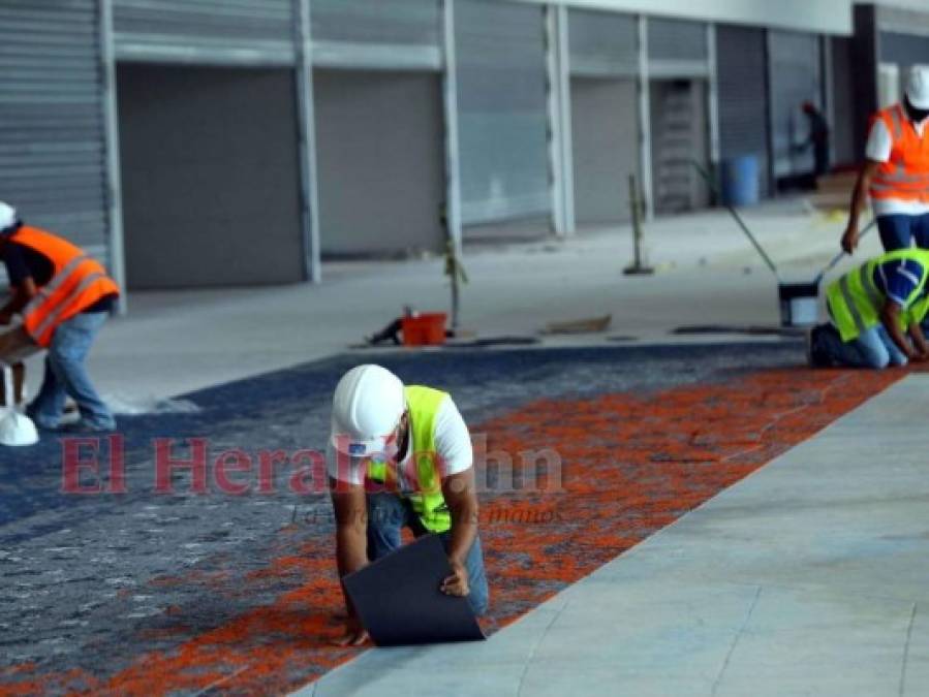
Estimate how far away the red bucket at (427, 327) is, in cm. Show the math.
Edge pixels: (401, 329), (446, 329)
Physical size: about 33.4 cm
Size in pixels = 446 - 401 = 45 px
Focal length: about 2230 px
Depth = focal length * physical size / size in pixels = 2230 * 33.4 / 45 = 1655.2 cm
